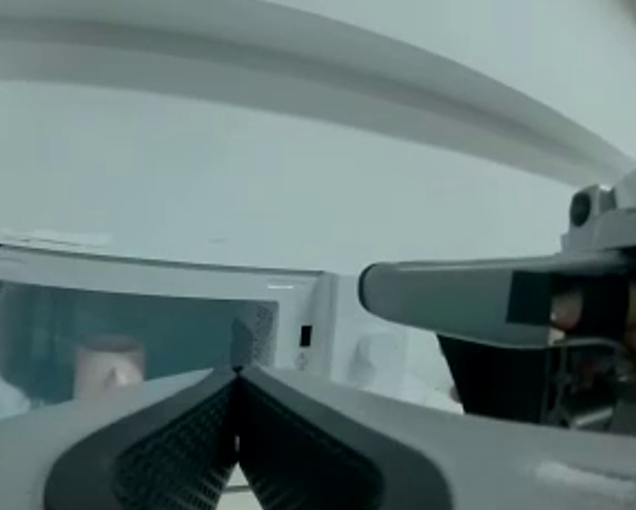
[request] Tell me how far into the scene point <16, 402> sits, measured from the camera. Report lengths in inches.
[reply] Approximately 11.4 in
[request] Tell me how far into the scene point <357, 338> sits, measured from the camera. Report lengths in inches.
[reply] Approximately 13.6 in
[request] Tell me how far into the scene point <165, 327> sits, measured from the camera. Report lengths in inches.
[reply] Approximately 19.5 in
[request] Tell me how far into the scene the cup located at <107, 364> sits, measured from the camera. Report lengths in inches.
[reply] Approximately 12.2 in
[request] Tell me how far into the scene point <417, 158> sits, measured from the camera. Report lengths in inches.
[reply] Approximately 34.2 in
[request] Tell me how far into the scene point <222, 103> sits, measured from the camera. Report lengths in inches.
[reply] Approximately 25.2 in
